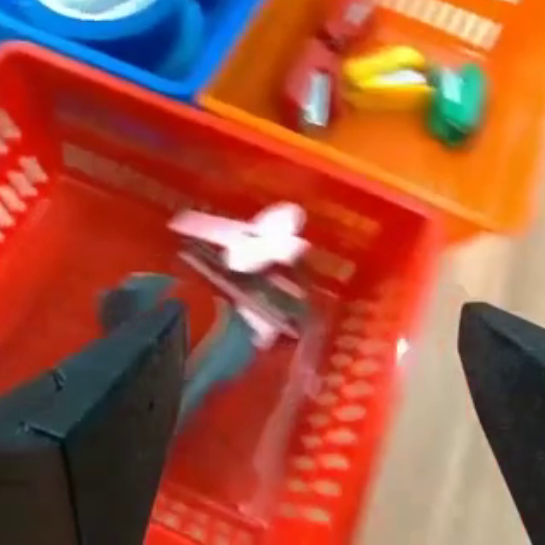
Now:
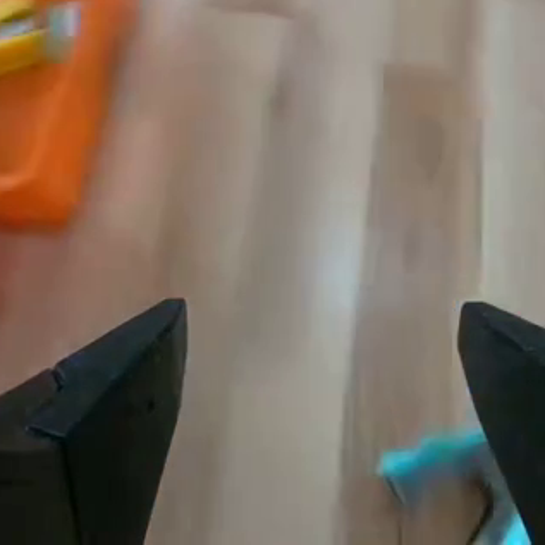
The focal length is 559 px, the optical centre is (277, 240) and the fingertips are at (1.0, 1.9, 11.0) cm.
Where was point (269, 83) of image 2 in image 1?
out of view
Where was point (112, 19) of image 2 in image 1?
[508, 106]
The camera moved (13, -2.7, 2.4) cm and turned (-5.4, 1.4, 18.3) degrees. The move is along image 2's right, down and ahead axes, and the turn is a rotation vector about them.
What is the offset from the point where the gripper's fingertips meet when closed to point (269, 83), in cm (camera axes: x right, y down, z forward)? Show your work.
Match in image 1: out of view, so can't triangulate
Estimated depth ≈ 23.4 cm
Right of the camera = (x - centre x) · depth / focal length = (269 - 277) · 23.4 / 559 = -0.3 cm
Down from the camera = (y - centre y) · depth / focal length = (83 - 240) · 23.4 / 559 = -6.6 cm
From the fingertips = (right, down, depth) - fingertips = (-0.3, -6.6, 23.4) - (1.0, 1.9, 11.0) = (-1.3, -8.5, 12.4) cm
Would the fingertips close on that exact spot? no
